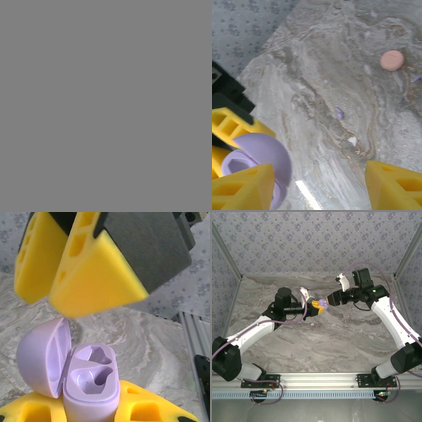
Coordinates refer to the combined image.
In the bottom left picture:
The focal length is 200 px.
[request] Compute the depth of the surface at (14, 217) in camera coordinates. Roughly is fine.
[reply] Roughly 64 cm
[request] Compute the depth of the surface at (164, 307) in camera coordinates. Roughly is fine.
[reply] Roughly 74 cm
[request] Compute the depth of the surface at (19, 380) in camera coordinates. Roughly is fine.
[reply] Roughly 38 cm
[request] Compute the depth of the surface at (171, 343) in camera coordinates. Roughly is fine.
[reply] Roughly 58 cm
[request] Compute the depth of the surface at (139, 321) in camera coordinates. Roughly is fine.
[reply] Roughly 63 cm
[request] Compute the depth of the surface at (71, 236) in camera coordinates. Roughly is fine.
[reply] Roughly 9 cm
